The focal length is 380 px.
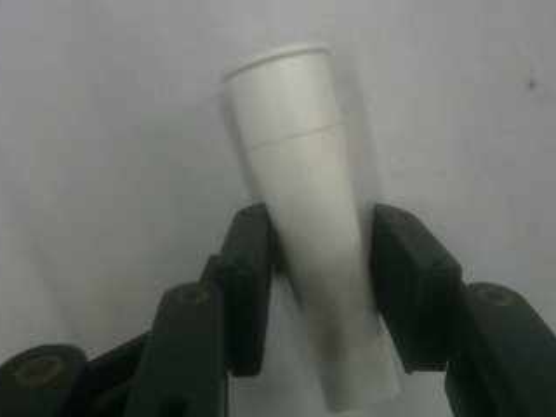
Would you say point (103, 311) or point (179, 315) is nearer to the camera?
point (179, 315)

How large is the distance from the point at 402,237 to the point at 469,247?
5.2 centimetres

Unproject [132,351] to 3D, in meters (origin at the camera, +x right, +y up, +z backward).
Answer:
(-0.025, -0.024, -0.065)

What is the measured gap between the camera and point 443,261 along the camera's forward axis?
0.069 metres

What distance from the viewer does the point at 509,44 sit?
106mm

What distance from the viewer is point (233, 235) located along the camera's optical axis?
79mm

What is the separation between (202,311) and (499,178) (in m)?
0.097

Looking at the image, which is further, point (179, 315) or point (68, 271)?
point (68, 271)

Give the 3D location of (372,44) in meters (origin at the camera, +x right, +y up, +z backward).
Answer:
(0.027, 0.046, -0.106)

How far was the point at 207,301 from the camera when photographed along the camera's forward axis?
64mm

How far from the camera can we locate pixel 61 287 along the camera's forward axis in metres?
0.118

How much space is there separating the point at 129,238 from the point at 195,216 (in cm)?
2.2

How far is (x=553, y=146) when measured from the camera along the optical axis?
110mm

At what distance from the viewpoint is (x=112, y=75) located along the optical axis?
0.353ft

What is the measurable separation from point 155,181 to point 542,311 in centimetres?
12.9

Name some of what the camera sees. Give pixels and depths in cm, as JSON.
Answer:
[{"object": "white tapered cap", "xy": [301, 174], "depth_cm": 7.8}]

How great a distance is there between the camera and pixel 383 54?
4.19 inches

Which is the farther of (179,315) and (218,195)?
(218,195)
